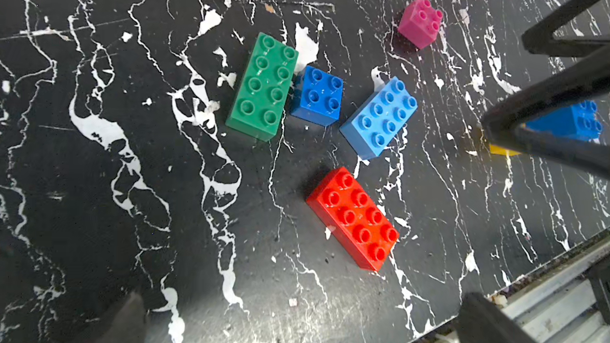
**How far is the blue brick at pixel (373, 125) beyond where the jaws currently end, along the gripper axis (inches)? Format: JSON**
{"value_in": 6.2}

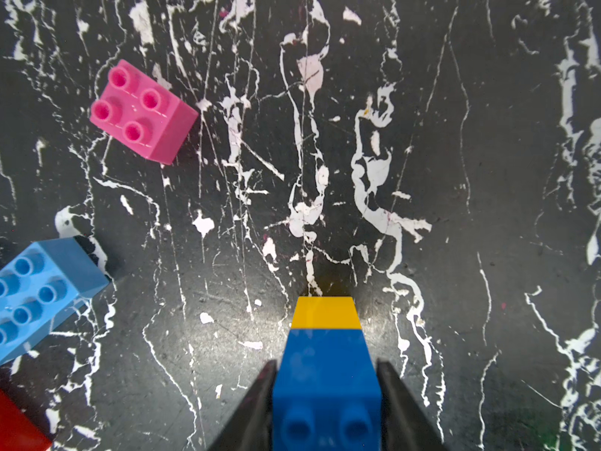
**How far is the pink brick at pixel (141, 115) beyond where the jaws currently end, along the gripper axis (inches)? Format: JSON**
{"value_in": 2.7}

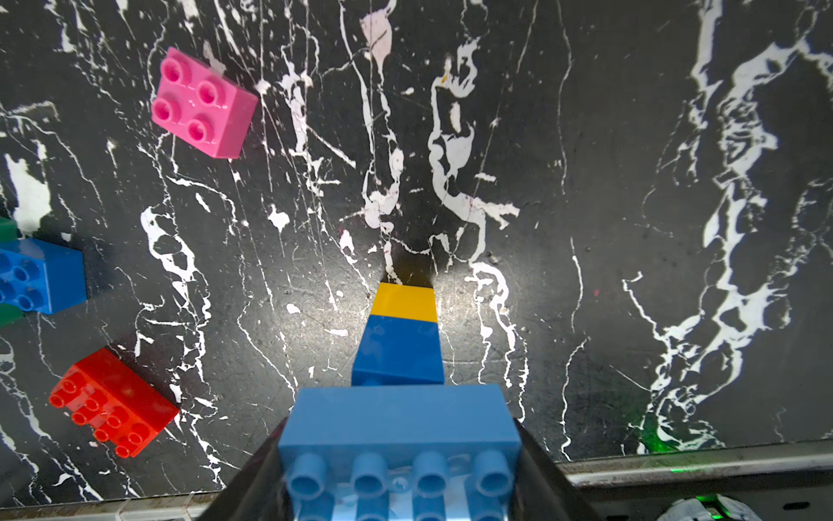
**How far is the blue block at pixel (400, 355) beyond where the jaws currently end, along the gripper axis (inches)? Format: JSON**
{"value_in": 1.0}

